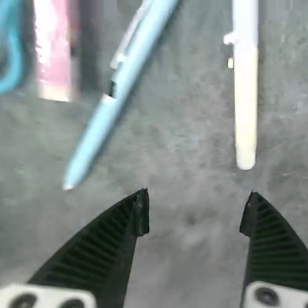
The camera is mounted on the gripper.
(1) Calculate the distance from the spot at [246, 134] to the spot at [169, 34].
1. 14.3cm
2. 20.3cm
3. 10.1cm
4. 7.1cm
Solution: 4
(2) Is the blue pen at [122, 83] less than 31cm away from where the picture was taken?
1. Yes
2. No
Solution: 1
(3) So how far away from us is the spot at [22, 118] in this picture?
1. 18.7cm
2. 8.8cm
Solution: 1
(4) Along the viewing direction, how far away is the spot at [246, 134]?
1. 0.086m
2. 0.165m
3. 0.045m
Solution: 2
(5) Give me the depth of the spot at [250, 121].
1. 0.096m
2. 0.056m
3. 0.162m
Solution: 3
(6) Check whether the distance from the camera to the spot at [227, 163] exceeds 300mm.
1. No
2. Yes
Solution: 1
